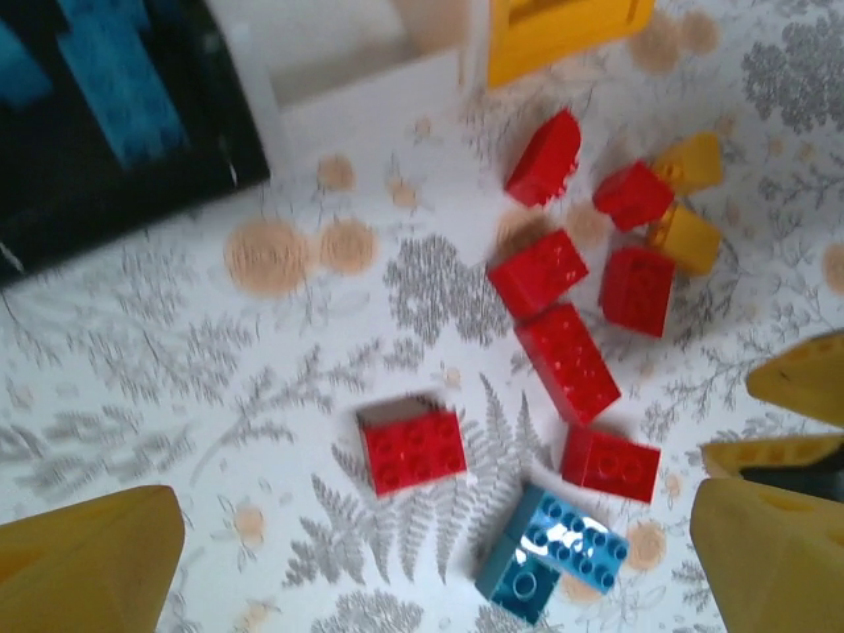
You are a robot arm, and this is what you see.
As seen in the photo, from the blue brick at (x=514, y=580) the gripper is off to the left.
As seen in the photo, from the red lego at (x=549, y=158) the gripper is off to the left.
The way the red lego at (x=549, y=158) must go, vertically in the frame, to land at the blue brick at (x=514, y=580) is down.
